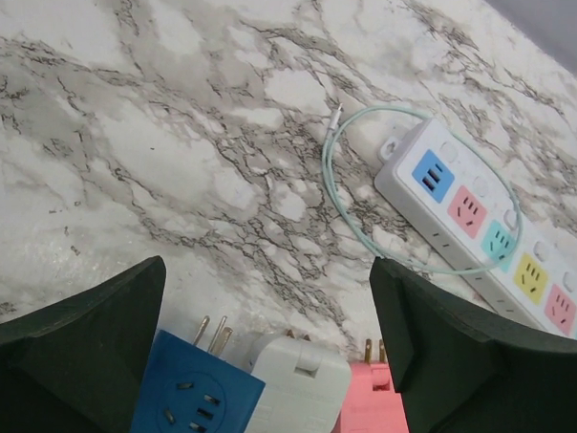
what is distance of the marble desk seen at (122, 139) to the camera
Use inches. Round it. 10 in
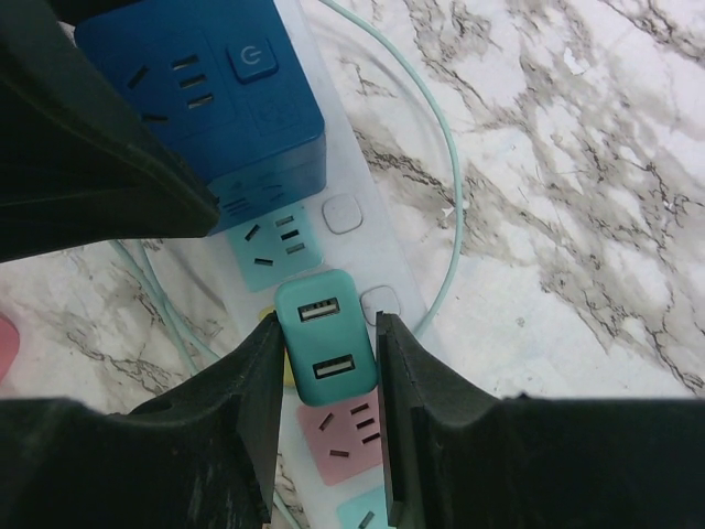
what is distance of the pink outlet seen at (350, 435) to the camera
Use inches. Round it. 7 in
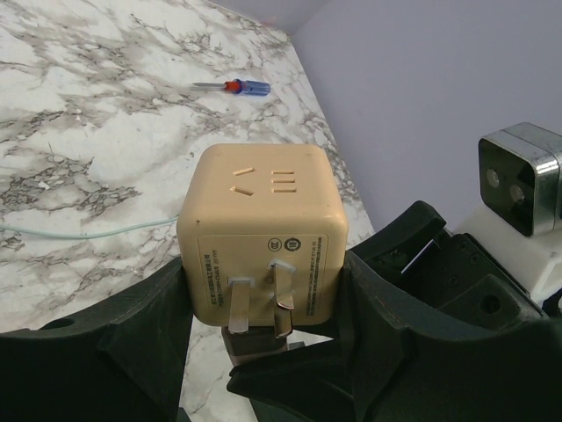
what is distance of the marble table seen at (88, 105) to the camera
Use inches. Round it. 14 in
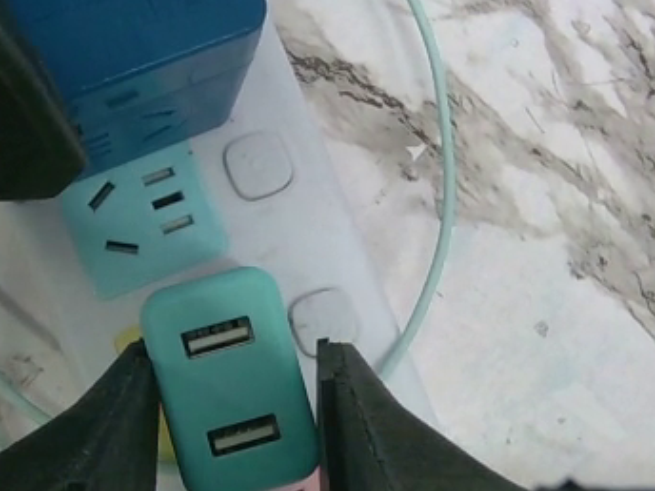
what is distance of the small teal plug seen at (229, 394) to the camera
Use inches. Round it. 5 in
